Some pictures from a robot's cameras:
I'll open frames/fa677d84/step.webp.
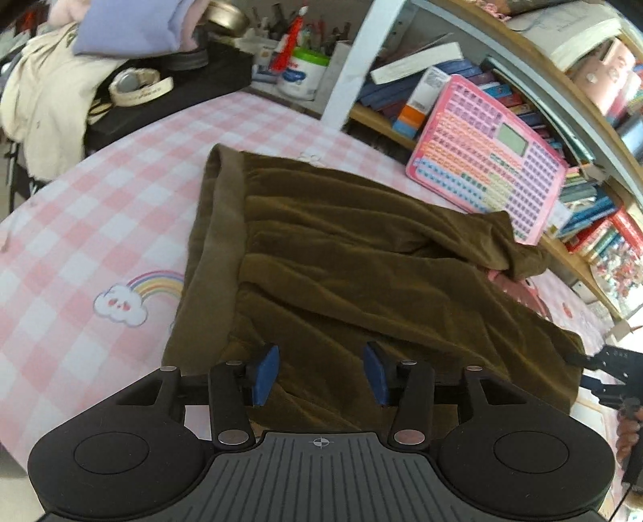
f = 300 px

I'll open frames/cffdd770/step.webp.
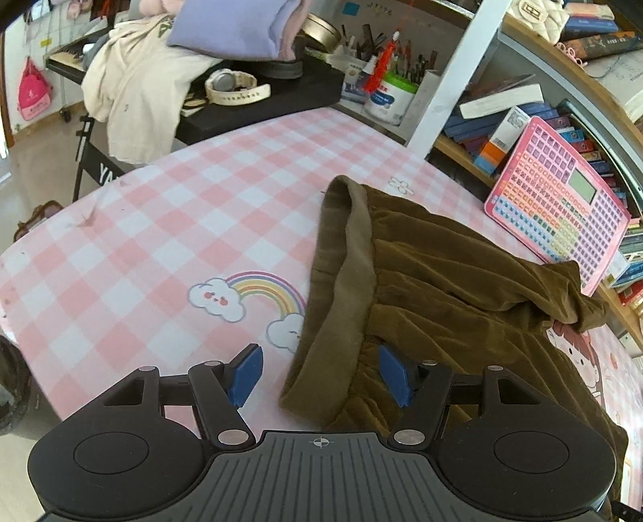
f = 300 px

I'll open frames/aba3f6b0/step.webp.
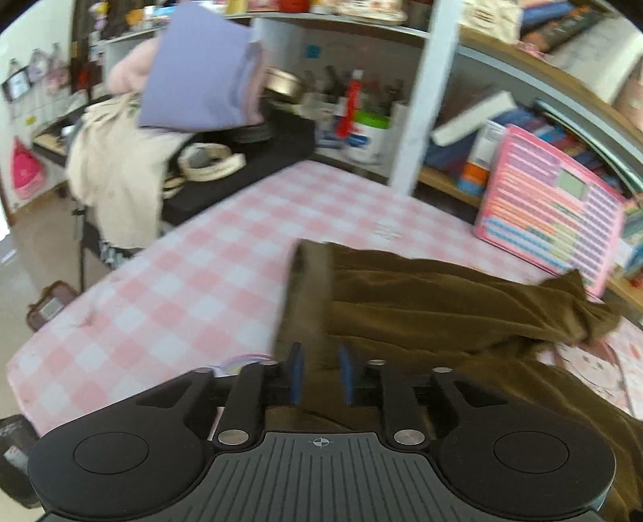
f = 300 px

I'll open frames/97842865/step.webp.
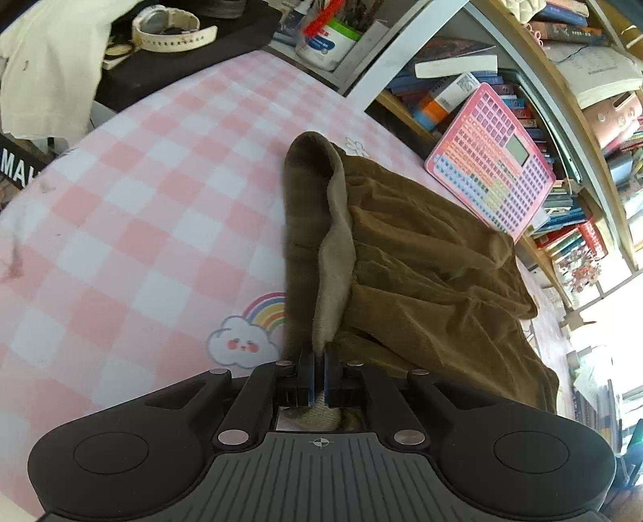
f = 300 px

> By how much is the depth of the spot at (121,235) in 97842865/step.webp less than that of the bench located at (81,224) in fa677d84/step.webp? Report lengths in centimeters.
4.9 cm
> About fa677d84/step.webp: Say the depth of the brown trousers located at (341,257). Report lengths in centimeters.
About 22.3 cm
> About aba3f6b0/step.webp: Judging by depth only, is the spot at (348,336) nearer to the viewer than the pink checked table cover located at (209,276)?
Yep
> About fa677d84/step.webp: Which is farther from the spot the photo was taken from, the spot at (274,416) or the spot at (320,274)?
The spot at (320,274)
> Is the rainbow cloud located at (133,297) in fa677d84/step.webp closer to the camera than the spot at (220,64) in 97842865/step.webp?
Yep
